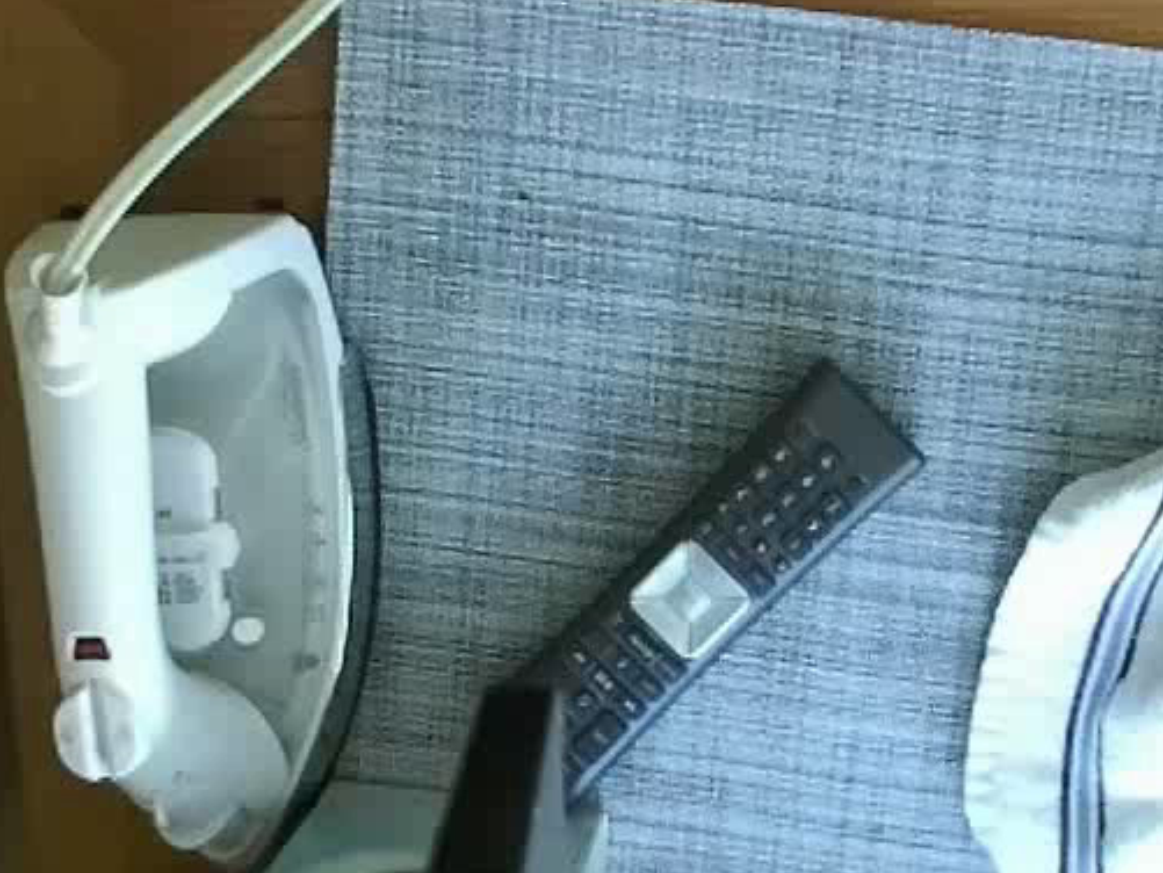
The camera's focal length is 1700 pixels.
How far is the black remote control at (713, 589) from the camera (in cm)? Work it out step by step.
Actual size ≈ 4.6 cm
Edges: (659, 535), (749, 625)
Size in the image = sqrt((749 - 659)^2 + (625 - 535)^2) = 127 px
Depth = focal length * actual size / size in the image = 1700 * 4.6 / 127 = 61.6 cm
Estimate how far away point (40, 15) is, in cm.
61.7
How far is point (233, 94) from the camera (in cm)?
49.3
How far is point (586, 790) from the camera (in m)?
0.64
